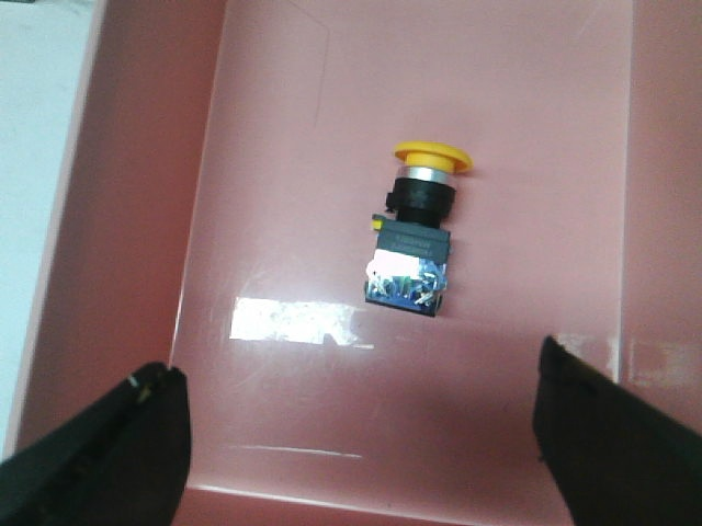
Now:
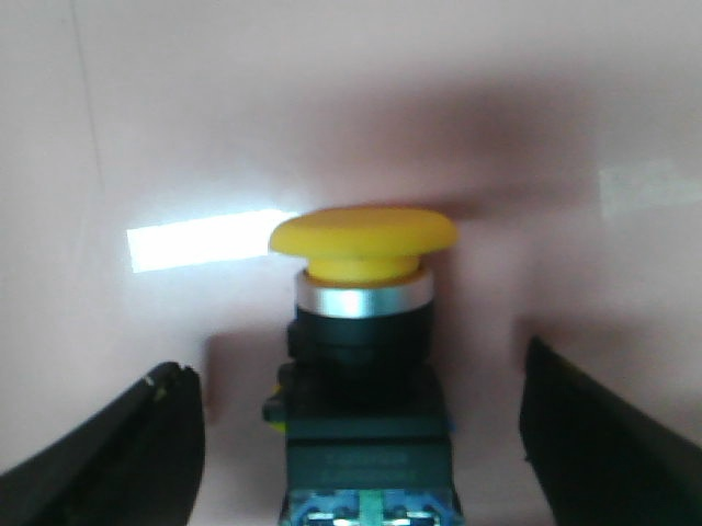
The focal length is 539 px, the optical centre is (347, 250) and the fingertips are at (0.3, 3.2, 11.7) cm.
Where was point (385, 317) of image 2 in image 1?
[436, 182]
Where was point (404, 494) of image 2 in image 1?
[425, 262]
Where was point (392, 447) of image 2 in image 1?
[425, 239]
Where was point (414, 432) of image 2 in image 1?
[435, 237]
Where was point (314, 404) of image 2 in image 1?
[395, 217]
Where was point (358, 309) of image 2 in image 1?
[425, 176]
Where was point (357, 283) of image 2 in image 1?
[427, 166]
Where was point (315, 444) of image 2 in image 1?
[392, 231]
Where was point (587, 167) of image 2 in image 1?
[535, 164]
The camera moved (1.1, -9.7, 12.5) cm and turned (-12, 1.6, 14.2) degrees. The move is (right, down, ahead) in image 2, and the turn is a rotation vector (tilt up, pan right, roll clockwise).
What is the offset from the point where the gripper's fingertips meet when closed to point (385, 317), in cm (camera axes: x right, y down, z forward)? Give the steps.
In image 1: (436, 182)
Lens distortion: small
Corrected for the turn = (436, 182) rotated by (12, -1.6, -14.2) degrees = (390, 45)
Shift in y = 45 - 317 = -272 px
Pixels from centre = 45 - 250 = -205 px
Depth = (focal length × move down - pixels from centre × move ahead) / shift = (539 × (-9.7) - (-205) × 12.5) / (-272) = (-5228.3 - (-2562.5)) / (-272) = -2665.8 / (-272) = 9.8 cm
Right of the camera = (x - centre x) × depth / focal length = (385 - 347) × 9.8 / 539 = 0.7 cm
Down from the camera = (y - centre y) × depth / focal length = (317 - 250) × 9.8 / 539 = 1.2 cm
Offset = (right, down, depth) - fingertips = (0.7, 1.2, 9.8) - (0.3, 3.2, 11.7) = (0.4, -2.0, -1.9) cm
If I closed now, would that point be between the fingertips? no
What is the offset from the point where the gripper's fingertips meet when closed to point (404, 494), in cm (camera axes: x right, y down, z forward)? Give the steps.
In image 1: (425, 262)
Lens distortion: small
Corrected for the turn = (425, 262) rotated by (12, -1.6, -14.2) degrees = (398, 131)
Shift in y = 131 - 494 = -363 px
Pixels from centre = 131 - 250 = -119 px
Depth = (focal length × move down - pixels from centre × move ahead) / shift = (539 × (-9.7) - (-119) × 12.5) / (-363) = (-5228.3 - (-1487.5)) / (-363) = -3740.8 / (-363) = 10.3 cm
Right of the camera = (x - centre x) × depth / focal length = (404 - 347) × 10.3 / 539 = 1.1 cm
Down from the camera = (y - centre y) × depth / focal length = (494 - 250) × 10.3 / 539 = 4.7 cm
Offset = (right, down, depth) - fingertips = (1.1, 4.7, 10.3) - (0.3, 3.2, 11.7) = (0.8, 1.5, -1.4) cm
If I closed now, would that point be between the fingertips? yes
